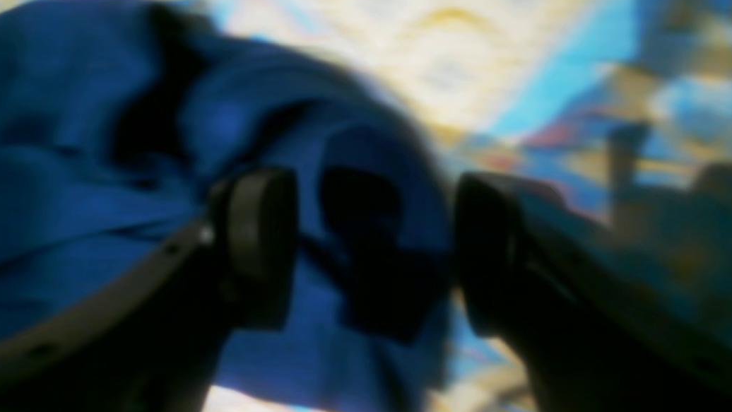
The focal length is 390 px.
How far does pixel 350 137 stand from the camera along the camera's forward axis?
110 millimetres

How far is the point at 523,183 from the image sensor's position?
0.100 metres

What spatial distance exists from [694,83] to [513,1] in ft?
0.156

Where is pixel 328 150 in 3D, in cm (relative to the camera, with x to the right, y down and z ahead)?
(-1.1, -1.6, 11.2)

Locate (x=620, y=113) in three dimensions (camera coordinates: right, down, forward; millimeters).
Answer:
(65, -23, 98)

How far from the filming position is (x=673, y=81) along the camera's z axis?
3.65 inches

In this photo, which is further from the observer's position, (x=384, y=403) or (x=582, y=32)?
(x=384, y=403)

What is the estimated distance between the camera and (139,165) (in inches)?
5.61

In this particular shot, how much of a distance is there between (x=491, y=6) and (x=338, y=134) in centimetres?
5.3

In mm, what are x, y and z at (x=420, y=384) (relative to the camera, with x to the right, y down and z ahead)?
(17, 58, 123)

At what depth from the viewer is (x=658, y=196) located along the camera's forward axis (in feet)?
0.299

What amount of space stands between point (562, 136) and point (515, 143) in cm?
1.2

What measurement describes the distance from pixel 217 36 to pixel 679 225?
139mm

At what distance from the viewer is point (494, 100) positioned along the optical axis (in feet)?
0.355

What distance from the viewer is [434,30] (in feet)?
0.361

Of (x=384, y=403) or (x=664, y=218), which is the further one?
(x=384, y=403)

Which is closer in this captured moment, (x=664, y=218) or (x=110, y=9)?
(x=664, y=218)

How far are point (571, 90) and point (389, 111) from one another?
0.157 ft

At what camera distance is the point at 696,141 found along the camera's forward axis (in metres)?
0.094

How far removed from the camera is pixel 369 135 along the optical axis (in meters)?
0.109

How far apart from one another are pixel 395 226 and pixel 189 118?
79 millimetres
